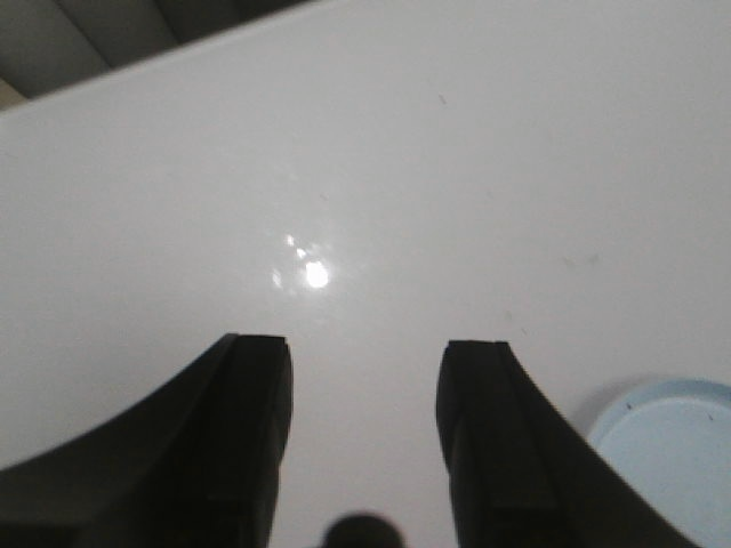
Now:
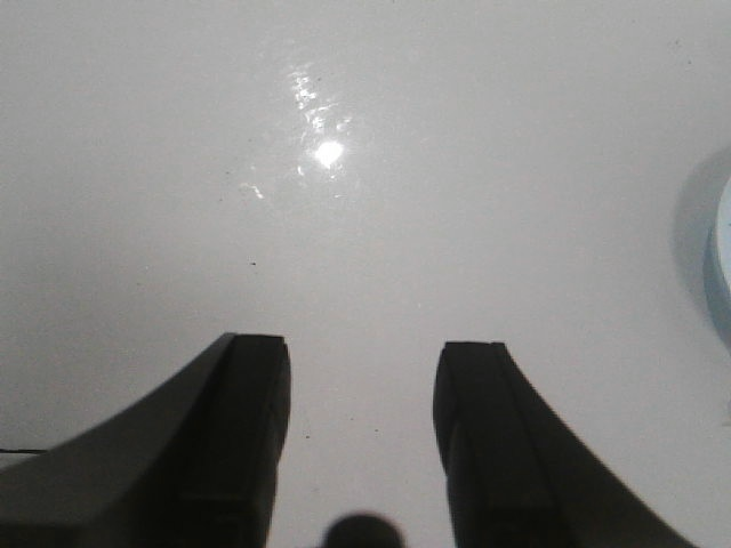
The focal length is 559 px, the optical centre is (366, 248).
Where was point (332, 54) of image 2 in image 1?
hidden
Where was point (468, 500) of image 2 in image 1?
on the gripper
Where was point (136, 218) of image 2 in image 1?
out of view
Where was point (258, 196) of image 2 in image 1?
out of view
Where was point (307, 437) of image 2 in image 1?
out of view
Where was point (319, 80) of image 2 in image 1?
hidden
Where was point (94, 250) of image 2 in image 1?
out of view
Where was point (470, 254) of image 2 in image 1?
out of view
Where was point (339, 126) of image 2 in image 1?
hidden
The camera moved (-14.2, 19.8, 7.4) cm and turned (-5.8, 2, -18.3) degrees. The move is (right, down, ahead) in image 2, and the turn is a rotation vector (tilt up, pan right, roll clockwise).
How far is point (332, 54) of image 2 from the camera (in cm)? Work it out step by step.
Match in image 1: hidden, so can't triangulate
Estimated depth ≈ 42.3 cm
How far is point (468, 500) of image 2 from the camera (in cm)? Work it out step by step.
Match in image 1: it moves with the camera, so can't triangulate
Estimated depth ≈ 8.3 cm
